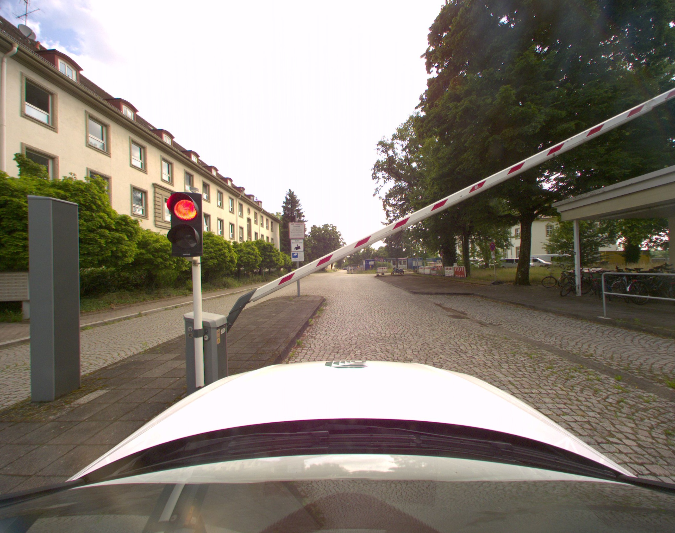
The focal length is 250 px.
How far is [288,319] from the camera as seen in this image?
22.4ft

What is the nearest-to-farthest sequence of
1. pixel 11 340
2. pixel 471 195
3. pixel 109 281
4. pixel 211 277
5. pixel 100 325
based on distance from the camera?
pixel 471 195
pixel 11 340
pixel 100 325
pixel 109 281
pixel 211 277

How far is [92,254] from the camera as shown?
9.32m

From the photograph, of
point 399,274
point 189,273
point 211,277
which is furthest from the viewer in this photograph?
point 399,274

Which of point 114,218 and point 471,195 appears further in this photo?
point 114,218

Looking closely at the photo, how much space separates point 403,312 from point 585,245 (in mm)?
38042

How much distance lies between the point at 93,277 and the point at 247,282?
12.6m

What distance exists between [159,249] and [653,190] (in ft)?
64.9

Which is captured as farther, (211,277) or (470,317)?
(211,277)

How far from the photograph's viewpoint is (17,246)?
769 centimetres

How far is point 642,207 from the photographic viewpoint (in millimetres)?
8005

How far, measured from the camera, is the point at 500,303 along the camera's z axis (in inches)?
400

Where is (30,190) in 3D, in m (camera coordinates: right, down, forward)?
(-9.88, -2.32, 8.00)

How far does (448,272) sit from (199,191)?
28179 mm

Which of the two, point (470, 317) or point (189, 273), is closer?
point (470, 317)

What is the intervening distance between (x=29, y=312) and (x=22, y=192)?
4.01 metres

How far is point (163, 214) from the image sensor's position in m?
21.2

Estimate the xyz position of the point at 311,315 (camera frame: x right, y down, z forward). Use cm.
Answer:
(-91, 149, 749)

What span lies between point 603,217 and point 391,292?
32.7 feet

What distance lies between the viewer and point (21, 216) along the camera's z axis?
7.75 meters

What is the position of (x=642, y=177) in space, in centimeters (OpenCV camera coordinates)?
(867, -251, 730)

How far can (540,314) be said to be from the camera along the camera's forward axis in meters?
7.77

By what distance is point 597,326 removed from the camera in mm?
6007
